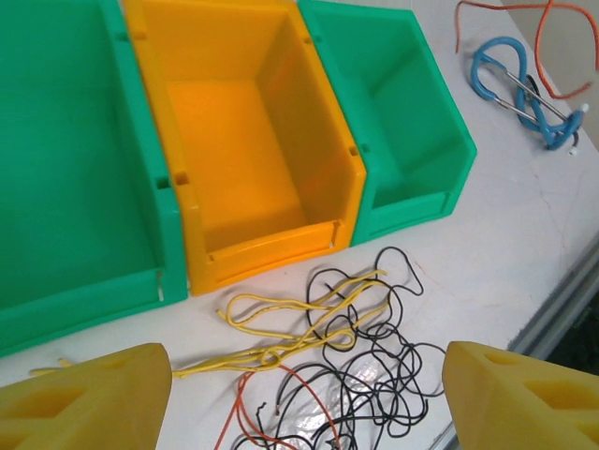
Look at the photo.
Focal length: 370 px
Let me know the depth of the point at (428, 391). 31 centimetres
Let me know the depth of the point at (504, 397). 7 centimetres
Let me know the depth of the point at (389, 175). 35 centimetres
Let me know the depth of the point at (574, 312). 41 centimetres
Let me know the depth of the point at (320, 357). 28 centimetres
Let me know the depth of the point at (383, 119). 35 centimetres
